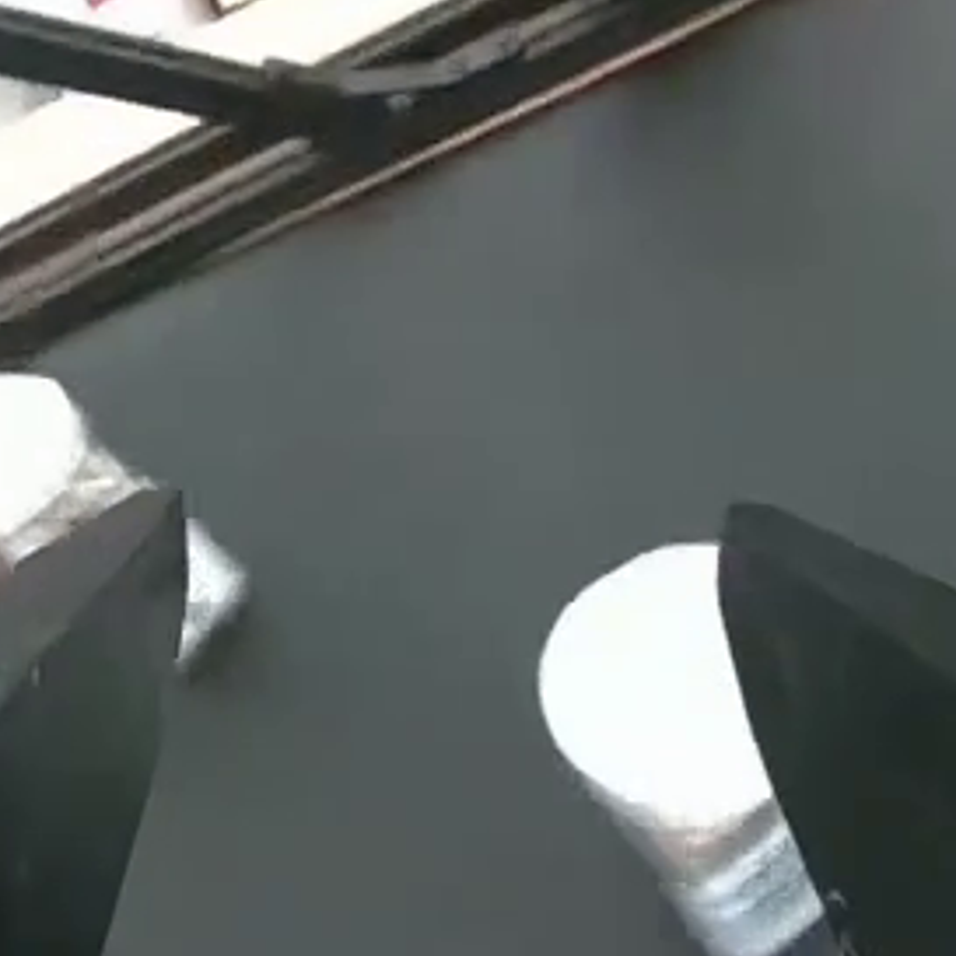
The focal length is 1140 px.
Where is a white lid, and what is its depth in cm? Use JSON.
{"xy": [642, 705], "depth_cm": 19.7}
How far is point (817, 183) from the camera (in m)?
0.39
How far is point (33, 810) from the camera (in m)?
0.07
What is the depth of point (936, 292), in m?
0.34
